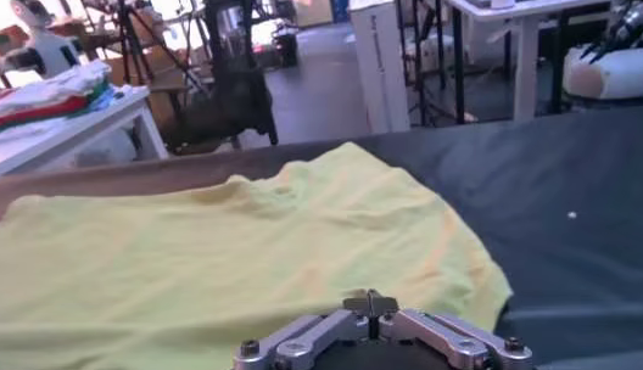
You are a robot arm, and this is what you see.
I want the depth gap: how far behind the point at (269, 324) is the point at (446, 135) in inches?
8.2 inches
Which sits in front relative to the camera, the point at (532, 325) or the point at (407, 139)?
The point at (532, 325)
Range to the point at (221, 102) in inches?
74.5 inches
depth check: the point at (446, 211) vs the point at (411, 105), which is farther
The point at (411, 105)
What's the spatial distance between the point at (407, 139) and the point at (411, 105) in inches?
106.0 inches
